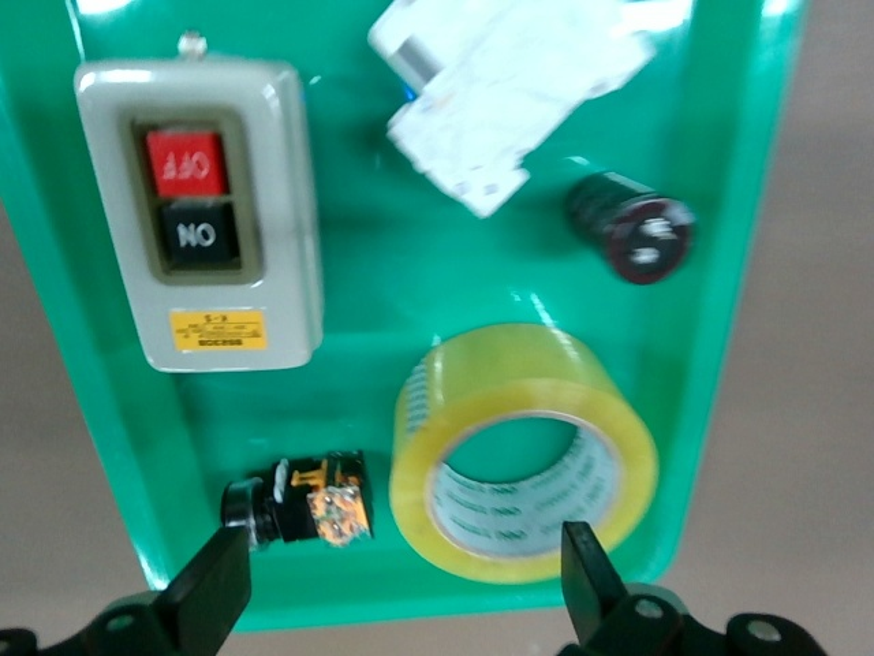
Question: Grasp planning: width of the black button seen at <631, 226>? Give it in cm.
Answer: 2.5 cm.

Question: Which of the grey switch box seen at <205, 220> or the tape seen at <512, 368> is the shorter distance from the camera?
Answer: The grey switch box.

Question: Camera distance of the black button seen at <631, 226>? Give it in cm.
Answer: 17.2 cm.

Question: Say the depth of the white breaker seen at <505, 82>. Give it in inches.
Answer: 6.4 in.

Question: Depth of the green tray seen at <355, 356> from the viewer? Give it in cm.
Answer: 24.2 cm.

